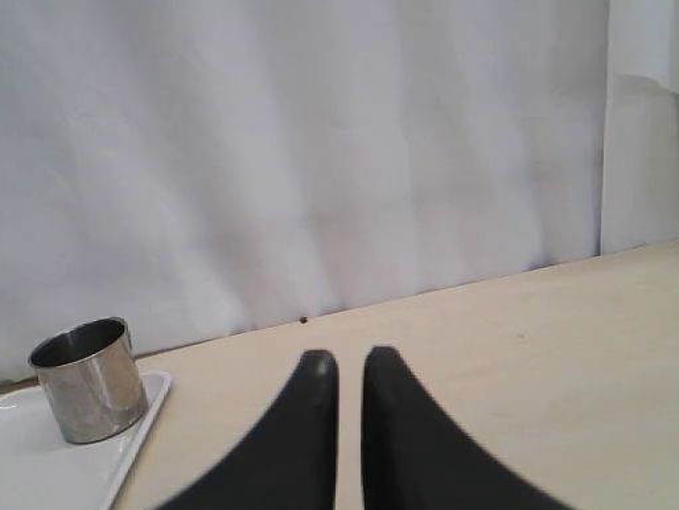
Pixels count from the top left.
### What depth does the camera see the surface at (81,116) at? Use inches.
~24.9 inches

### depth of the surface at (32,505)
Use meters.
~0.516 meters

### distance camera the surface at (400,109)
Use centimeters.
~67.4 centimeters

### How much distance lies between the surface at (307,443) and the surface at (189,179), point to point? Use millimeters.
~617 millimeters

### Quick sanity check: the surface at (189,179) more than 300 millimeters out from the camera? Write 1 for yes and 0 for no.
1

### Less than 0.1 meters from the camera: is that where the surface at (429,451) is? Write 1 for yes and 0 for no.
1

